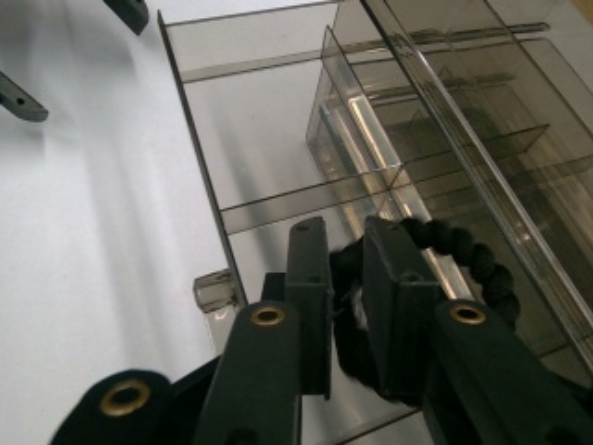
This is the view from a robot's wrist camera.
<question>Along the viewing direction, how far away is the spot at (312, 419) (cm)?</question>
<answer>17.4 cm or so.</answer>
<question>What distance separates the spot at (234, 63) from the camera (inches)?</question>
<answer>6.6 in, roughly.</answer>
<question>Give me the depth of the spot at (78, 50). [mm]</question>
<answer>255 mm or so.</answer>
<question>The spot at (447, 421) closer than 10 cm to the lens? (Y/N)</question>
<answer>Y.</answer>
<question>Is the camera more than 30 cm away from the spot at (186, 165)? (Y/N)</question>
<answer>N.</answer>
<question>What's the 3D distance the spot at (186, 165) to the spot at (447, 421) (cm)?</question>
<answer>I'd say 19.4 cm.</answer>
